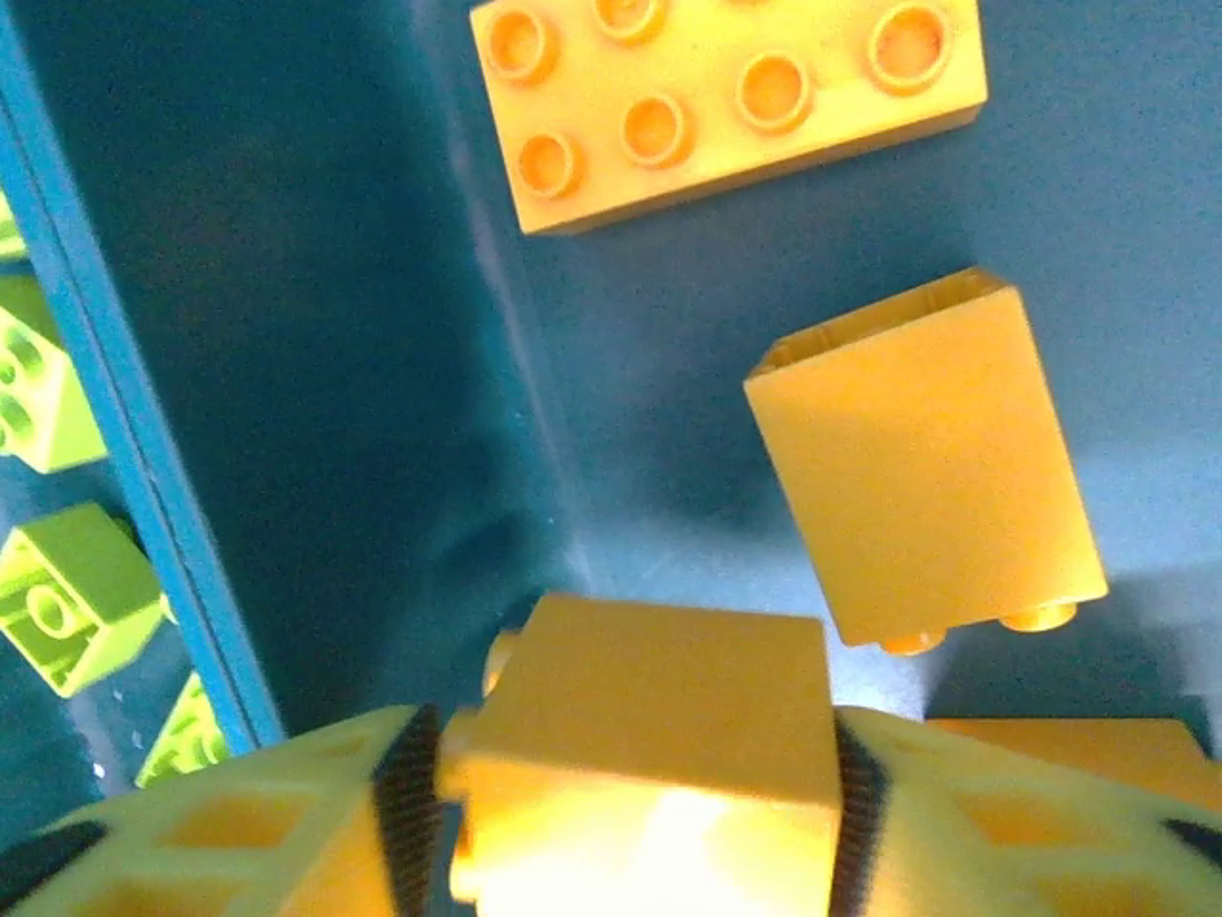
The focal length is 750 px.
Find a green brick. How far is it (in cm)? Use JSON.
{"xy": [79, 587], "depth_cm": 16.7}
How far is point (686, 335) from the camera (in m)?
0.13
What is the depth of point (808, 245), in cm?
11.6
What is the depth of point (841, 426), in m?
0.09
